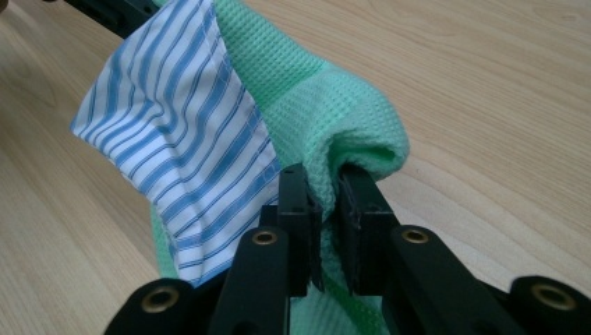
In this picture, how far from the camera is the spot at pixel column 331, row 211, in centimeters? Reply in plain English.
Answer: The camera is 8.8 centimetres from the spot at pixel column 331, row 211.
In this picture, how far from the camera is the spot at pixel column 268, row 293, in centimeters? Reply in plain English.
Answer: The camera is 5.2 centimetres from the spot at pixel column 268, row 293.
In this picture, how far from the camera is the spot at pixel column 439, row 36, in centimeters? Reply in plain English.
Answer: The camera is 22.3 centimetres from the spot at pixel column 439, row 36.
